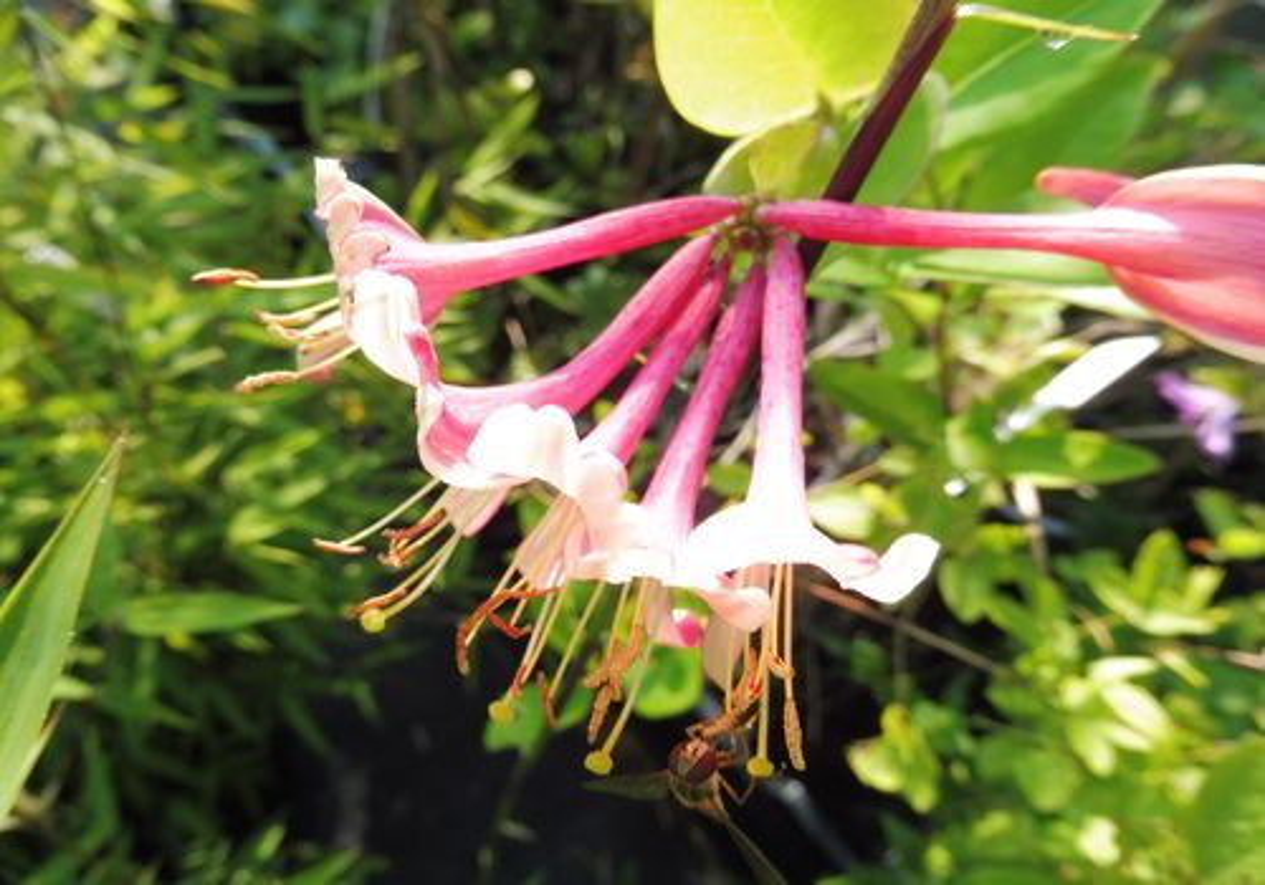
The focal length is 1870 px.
How far away does the white flower petal at (899, 570) sit from the point where this was shot?

~0.161 metres.

Is the spot at (1015, 49) or the long flower tube at (433, 271) the nearer one?

The long flower tube at (433, 271).

Is the curved flower tube at (780, 527) more than 0.32 metres from where the picture was taken?

No.

How far away does the stamen at (788, 676) sit from the point where this was shot?

~0.173 metres.

